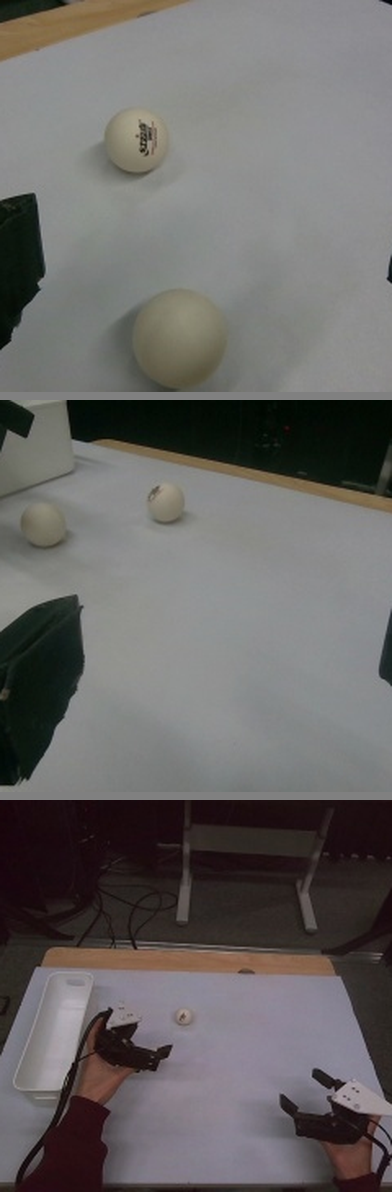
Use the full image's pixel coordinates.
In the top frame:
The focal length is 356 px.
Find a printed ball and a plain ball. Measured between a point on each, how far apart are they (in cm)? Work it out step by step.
Printed ball: pixel (136, 141), depth ≈ 20.6 cm
Plain ball: pixel (178, 337), depth ≈ 13.7 cm
Offset across the image ≈ 9.0 cm
Depth offset = 20.6 - 13.7 = 6.9 cm
Total distance = √(offset across the image² + depth offset²) = √(9.0² + 6.9²) = 11.3 cm
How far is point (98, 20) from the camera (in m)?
0.391
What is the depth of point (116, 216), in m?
0.212
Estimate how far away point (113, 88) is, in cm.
28.5
